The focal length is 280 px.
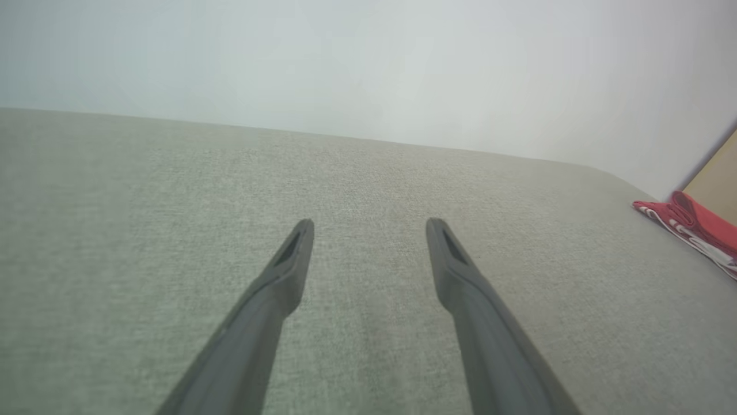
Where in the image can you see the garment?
[696, 227]

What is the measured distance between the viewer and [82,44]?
0.332m

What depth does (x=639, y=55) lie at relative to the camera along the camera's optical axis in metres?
0.561

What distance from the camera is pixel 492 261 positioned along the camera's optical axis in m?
0.189

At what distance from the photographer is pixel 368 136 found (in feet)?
1.720

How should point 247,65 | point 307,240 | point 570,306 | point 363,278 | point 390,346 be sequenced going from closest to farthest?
1. point 307,240
2. point 390,346
3. point 363,278
4. point 570,306
5. point 247,65

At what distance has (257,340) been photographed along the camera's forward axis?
0.065 metres

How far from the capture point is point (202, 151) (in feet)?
0.726

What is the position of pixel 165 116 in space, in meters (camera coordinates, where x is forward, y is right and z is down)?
(0.412, -0.312, -0.158)

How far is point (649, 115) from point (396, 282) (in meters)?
0.934

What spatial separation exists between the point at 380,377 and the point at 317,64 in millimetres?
447

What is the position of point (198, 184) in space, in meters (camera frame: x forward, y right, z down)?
(0.183, -0.114, -0.023)

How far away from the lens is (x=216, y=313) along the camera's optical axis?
0.118m

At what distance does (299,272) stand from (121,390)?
3.09 inches

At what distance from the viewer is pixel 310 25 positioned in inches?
15.55

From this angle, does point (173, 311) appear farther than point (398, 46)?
No

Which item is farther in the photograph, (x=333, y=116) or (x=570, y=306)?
(x=333, y=116)

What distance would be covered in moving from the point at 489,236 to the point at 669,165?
109.3 cm
